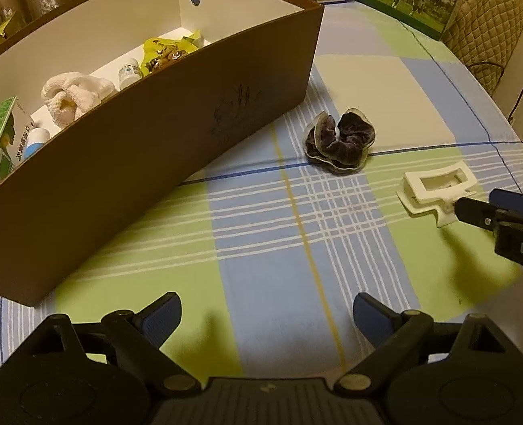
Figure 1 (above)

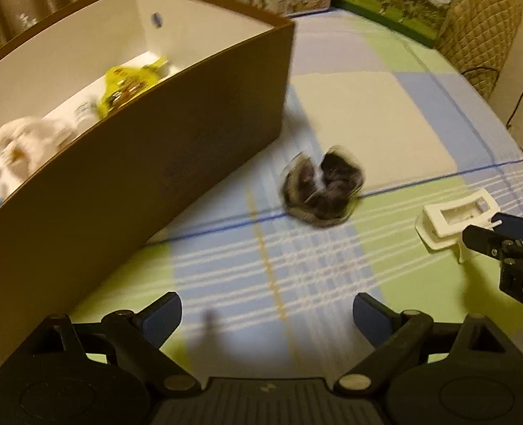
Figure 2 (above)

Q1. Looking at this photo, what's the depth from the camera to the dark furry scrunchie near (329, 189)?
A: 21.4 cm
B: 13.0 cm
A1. A

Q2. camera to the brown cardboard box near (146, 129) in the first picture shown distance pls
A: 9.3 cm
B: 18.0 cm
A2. B

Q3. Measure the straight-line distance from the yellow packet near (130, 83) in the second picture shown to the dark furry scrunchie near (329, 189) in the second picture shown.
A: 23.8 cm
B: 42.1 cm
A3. A

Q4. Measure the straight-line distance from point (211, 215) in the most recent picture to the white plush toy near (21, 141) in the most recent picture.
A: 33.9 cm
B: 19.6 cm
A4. B

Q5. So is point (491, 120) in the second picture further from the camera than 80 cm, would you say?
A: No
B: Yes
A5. A

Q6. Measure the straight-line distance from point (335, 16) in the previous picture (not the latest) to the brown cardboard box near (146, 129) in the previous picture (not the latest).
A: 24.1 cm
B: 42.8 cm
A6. B

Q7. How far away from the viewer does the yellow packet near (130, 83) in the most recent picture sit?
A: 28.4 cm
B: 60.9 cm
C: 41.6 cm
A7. A

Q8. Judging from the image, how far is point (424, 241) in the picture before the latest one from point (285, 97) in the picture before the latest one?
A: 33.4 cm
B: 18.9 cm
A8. B

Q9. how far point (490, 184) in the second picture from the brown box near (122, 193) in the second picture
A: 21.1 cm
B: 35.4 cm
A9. B

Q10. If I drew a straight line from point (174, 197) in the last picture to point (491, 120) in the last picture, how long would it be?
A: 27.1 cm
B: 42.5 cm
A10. B

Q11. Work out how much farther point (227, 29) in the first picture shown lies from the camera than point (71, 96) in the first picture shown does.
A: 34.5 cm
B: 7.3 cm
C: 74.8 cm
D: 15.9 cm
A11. B

